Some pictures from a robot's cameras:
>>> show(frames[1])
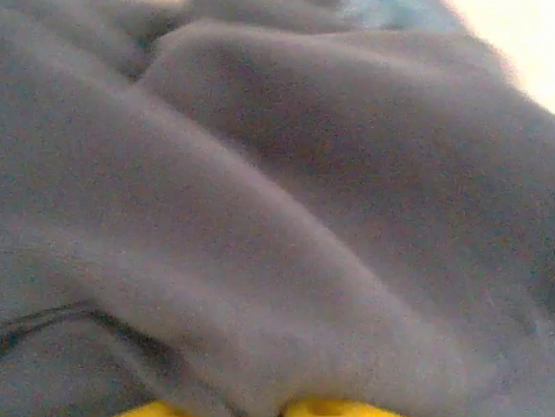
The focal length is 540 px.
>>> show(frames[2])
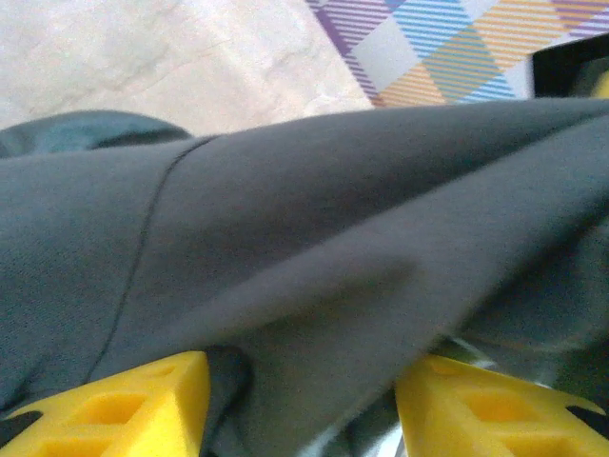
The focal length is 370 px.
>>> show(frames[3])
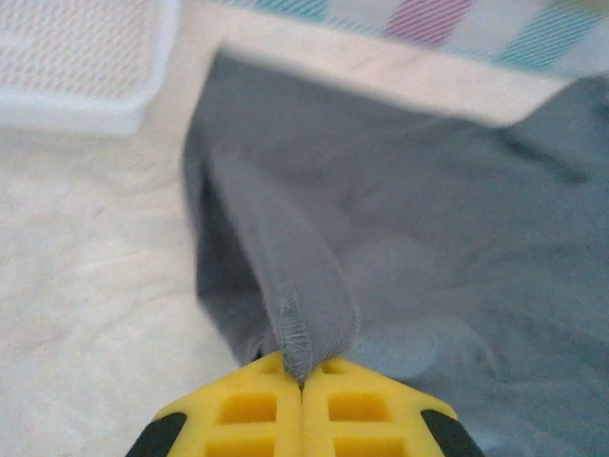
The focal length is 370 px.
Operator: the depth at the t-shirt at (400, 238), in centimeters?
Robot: 37.7
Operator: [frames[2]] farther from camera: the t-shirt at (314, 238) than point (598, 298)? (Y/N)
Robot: Y
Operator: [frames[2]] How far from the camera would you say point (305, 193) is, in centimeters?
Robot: 8.4
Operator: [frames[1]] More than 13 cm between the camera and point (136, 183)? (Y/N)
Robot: N
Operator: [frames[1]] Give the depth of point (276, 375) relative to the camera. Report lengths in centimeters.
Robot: 7.7
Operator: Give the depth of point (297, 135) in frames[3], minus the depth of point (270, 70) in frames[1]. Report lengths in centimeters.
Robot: 27.1
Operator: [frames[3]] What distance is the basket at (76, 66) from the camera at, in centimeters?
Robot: 38.0
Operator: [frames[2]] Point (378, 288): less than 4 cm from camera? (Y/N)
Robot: N
